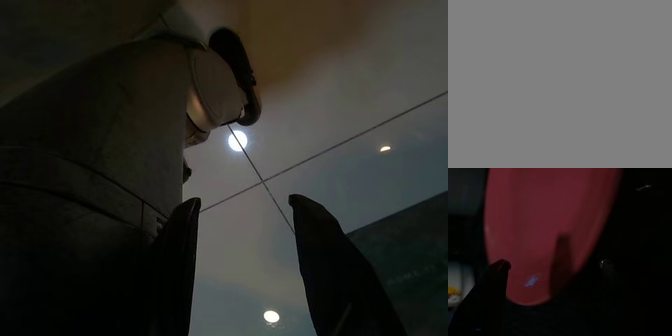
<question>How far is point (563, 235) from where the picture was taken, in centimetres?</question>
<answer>approximately 16.0 cm</answer>
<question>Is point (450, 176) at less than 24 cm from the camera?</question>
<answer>no</answer>
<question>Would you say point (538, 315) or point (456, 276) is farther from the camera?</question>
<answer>point (456, 276)</answer>
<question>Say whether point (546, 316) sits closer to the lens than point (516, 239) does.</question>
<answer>yes</answer>
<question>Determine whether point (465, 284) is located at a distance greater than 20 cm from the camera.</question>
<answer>yes</answer>
